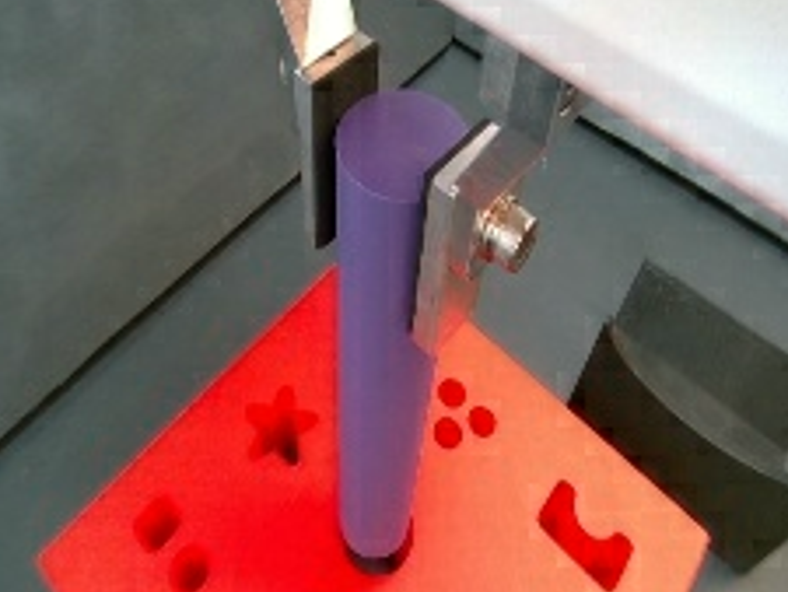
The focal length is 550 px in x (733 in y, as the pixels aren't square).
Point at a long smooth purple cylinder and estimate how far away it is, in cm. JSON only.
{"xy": [386, 145], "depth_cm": 13.8}
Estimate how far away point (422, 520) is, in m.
0.26
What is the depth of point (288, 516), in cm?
26.3
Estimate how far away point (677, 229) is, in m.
0.43
